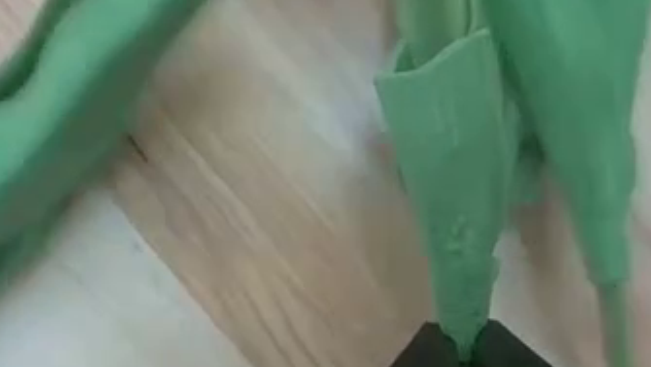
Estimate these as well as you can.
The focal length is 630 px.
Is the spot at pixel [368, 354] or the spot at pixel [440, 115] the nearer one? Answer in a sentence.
Of the spot at pixel [368, 354] and the spot at pixel [440, 115], the camera is closer to the spot at pixel [440, 115].

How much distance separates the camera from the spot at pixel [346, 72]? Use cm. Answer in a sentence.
The camera sees the spot at pixel [346, 72] at a depth of 12.9 cm.

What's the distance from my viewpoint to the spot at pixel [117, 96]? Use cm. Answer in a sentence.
The spot at pixel [117, 96] has a depth from the camera of 11.5 cm.

